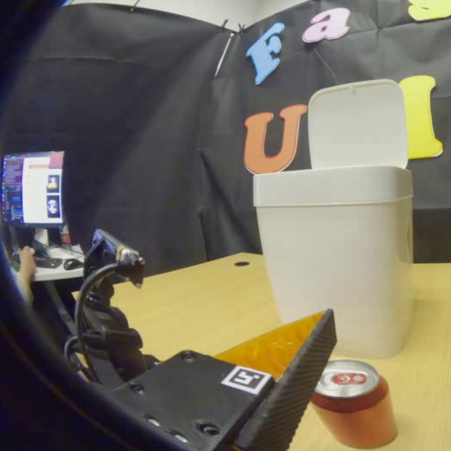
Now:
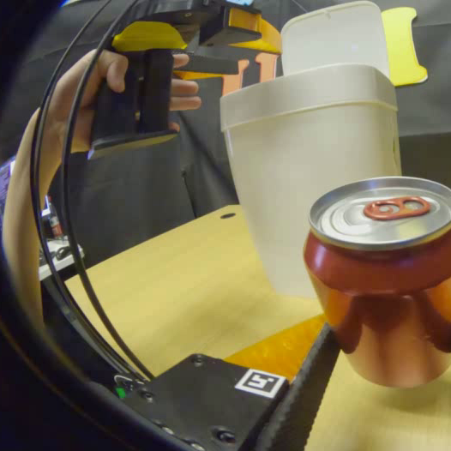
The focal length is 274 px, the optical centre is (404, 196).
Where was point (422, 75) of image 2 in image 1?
[437, 149]
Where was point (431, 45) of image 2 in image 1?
[448, 119]
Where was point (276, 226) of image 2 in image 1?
[297, 298]
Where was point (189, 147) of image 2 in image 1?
[209, 191]
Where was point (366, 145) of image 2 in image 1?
[384, 240]
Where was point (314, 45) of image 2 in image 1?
[339, 119]
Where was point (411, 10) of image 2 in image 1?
[431, 79]
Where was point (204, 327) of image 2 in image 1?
hidden
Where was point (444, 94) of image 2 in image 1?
out of view
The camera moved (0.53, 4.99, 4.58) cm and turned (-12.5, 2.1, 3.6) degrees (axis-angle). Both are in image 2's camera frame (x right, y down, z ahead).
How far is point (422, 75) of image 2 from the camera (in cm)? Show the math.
Same point in image 1: (437, 149)
Lens distortion: too large to triangulate
Depth: about 69.5 cm
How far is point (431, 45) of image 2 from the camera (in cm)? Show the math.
Same point in image 1: (448, 119)
Lens distortion: too large to triangulate
Depth: about 66.3 cm
